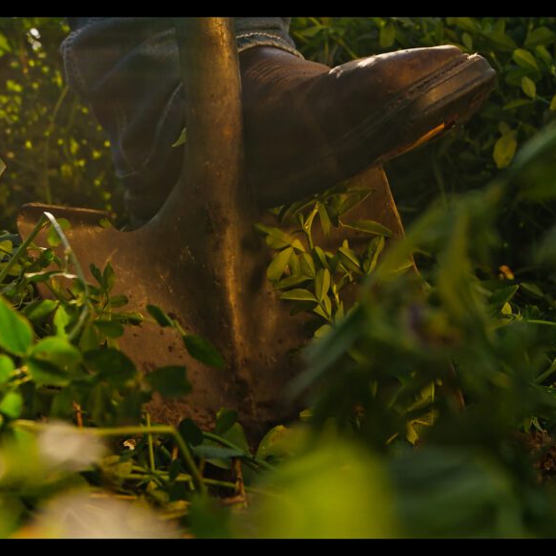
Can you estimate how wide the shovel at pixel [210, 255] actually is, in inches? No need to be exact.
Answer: 9
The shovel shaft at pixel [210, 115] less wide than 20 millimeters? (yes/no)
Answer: no
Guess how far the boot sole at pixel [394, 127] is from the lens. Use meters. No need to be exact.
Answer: 0.89
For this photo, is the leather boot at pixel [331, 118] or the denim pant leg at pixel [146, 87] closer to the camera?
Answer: leather boot
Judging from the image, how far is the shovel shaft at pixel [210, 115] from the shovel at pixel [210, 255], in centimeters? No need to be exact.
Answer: 9
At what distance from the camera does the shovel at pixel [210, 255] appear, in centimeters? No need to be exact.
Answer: 94
